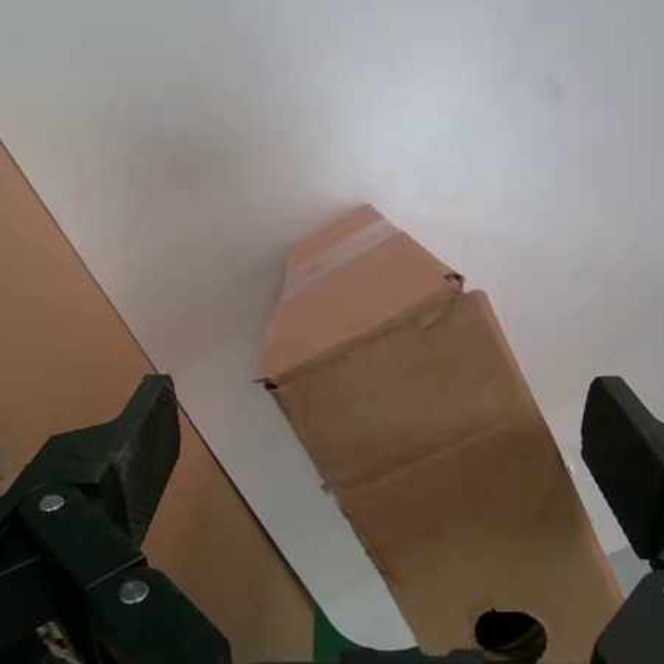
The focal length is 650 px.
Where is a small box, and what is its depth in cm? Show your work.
Location: (427, 446)
Edges: (340, 507), (534, 399)
Span in pixels = √((534 − 340)² + (507 − 399)²) = 222 px
True span ≈ 5.0 cm
Depth = focal length × true span ÷ span in pixels = 650 × 5.0 ÷ 222 = 14.6 cm
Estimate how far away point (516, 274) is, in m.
0.396
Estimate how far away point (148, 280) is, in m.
0.381
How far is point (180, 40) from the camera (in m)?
0.336
